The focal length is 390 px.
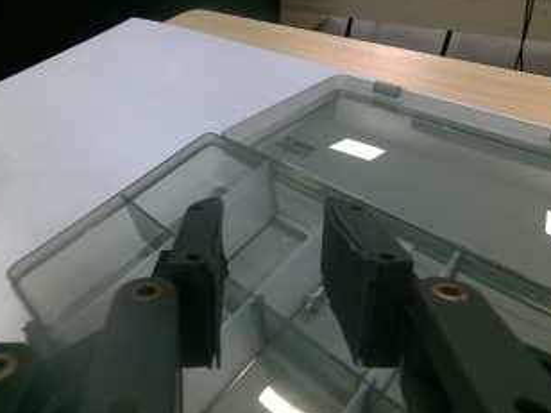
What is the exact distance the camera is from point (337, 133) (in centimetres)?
27.0

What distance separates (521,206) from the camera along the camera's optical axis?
0.217 meters

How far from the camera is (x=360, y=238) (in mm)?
77

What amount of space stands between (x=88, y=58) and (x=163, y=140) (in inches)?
8.75

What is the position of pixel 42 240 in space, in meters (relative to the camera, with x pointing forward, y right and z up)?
(0.234, -0.149, -0.022)

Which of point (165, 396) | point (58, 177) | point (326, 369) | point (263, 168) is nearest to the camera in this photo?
point (165, 396)

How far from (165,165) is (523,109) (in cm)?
27.6

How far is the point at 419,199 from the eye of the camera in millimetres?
227

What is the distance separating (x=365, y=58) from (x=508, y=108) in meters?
0.143

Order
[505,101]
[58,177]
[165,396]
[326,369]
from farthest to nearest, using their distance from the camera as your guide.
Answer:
[505,101] → [58,177] → [326,369] → [165,396]

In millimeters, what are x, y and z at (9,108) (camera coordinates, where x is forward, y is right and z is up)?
(367, -269, 100)

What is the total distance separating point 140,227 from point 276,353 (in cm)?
9.9

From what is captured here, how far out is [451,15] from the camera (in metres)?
1.277

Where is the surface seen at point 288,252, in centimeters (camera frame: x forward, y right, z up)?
(21.2, 0.7, -2.5)

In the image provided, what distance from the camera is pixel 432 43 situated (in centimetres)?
179.5

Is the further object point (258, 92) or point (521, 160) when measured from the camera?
point (258, 92)

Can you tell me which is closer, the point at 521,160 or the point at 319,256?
the point at 319,256

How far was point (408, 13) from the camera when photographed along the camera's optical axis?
1349 millimetres

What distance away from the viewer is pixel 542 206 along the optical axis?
0.216m

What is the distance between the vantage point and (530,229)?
0.676 feet

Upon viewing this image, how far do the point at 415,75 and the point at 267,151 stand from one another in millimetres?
201

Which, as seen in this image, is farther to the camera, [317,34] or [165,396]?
[317,34]

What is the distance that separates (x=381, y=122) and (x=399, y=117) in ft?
0.047
